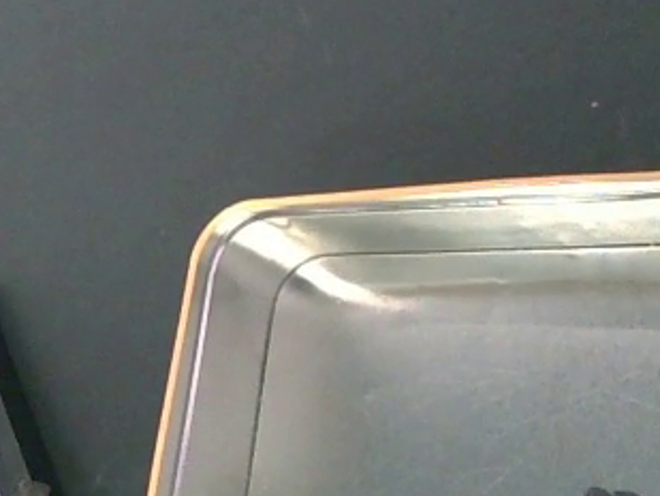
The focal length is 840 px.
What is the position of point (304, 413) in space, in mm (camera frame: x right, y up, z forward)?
(-9, -54, 275)

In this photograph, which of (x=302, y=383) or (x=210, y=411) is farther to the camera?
(x=302, y=383)

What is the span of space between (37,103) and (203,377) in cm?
20.7

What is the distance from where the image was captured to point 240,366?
27.0cm

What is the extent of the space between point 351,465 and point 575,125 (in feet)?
0.424

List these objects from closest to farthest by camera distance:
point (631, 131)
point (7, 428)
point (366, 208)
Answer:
1. point (366, 208)
2. point (631, 131)
3. point (7, 428)

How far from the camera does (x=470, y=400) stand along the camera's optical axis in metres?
0.254

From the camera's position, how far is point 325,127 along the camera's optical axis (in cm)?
31.3

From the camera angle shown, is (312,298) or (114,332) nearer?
(312,298)

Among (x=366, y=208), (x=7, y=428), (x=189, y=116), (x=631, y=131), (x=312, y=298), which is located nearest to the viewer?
(x=366, y=208)

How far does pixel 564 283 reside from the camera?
0.252 m

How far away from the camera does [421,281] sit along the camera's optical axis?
272 mm

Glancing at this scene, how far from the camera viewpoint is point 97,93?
37.5 centimetres

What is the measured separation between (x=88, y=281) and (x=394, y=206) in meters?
0.159

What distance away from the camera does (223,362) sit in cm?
25.8

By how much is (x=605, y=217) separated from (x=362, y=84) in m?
0.119

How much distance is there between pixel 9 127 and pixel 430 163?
218 millimetres

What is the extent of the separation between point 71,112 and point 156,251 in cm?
9.5

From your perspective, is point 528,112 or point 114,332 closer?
point 528,112

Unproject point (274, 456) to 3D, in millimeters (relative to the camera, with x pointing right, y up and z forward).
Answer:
(-18, -69, 275)

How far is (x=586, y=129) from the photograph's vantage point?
268 millimetres

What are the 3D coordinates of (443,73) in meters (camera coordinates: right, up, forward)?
(0.040, 0.062, 0.298)

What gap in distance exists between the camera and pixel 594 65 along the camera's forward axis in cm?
27.4
